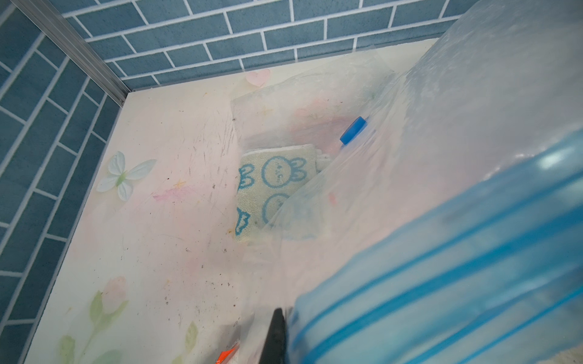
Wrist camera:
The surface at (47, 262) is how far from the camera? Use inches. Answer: 13.6
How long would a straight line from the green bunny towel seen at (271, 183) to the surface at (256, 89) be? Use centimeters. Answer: 21.3
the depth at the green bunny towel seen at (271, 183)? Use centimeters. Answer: 28.8
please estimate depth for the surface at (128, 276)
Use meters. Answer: 0.290
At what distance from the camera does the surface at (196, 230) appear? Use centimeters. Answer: 30.4
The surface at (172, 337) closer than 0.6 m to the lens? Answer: yes
